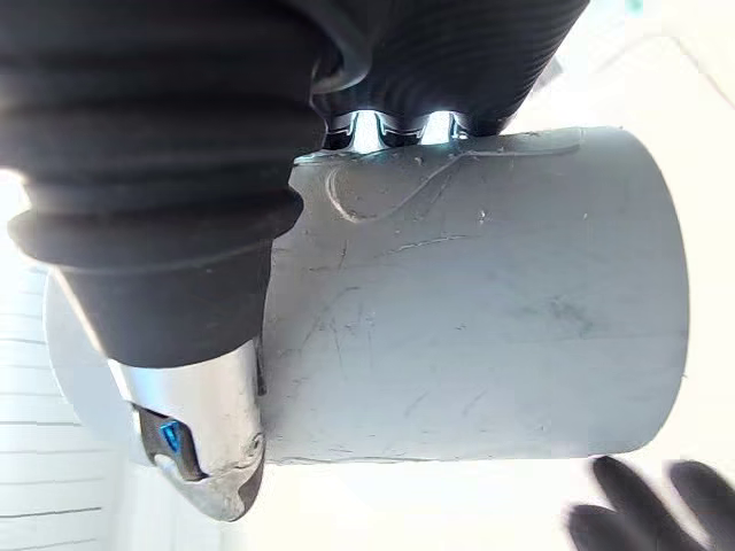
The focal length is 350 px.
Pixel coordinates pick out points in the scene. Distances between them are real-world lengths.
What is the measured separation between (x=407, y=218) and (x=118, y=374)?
6.2 cm

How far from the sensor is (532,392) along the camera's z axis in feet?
0.254

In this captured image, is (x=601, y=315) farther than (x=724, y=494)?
No

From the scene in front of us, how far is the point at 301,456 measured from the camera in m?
0.089

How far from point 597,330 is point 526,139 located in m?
0.046

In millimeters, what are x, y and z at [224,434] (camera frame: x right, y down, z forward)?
(-27, 30, 72)

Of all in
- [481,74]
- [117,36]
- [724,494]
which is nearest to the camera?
[117,36]

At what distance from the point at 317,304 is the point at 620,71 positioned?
0.902 m

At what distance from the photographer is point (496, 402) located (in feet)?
0.253

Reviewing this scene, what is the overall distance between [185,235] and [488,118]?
7.1cm

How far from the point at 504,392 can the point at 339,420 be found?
3.8 centimetres

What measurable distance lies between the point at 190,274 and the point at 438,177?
0.054 meters

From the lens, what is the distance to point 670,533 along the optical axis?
4.93 inches

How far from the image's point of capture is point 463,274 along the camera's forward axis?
7.3 cm

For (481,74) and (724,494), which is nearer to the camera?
(481,74)

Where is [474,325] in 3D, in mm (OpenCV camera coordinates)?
(25, 8, 73)

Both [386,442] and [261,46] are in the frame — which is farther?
[386,442]

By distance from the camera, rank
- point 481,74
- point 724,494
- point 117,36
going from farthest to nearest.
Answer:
point 724,494 → point 481,74 → point 117,36

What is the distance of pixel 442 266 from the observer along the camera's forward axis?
0.240 feet

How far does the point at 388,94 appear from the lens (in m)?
0.073

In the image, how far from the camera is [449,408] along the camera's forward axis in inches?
2.99

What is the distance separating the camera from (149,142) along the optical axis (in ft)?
0.130

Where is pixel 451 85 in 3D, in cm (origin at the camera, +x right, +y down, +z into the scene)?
(2.0, -4.2, 7.2)
